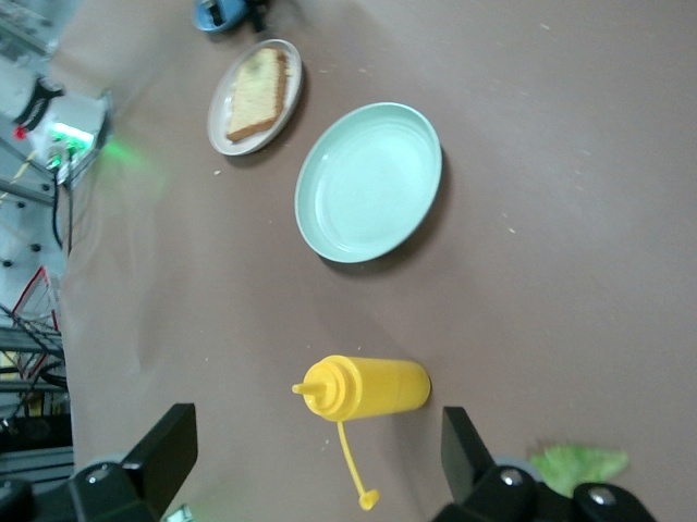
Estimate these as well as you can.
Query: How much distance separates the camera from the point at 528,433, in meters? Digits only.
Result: 0.352
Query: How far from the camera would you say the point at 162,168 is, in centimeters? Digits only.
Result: 81.2
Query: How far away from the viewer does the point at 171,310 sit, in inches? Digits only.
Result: 26.7
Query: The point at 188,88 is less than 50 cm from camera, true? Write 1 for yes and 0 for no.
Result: 0
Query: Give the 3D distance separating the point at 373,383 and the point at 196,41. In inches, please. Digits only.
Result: 33.5
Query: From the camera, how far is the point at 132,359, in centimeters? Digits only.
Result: 70.4
